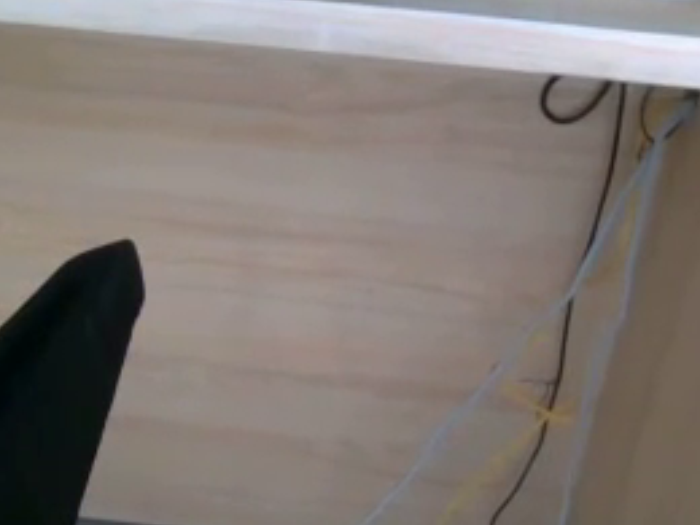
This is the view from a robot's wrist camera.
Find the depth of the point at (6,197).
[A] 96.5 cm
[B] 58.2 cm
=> A
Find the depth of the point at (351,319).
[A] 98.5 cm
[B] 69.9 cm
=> A
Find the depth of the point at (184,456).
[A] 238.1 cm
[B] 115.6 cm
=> B
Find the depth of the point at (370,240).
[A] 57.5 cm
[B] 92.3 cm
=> B
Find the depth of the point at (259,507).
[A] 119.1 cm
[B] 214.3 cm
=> A
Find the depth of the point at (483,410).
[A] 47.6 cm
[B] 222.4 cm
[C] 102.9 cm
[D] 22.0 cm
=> C
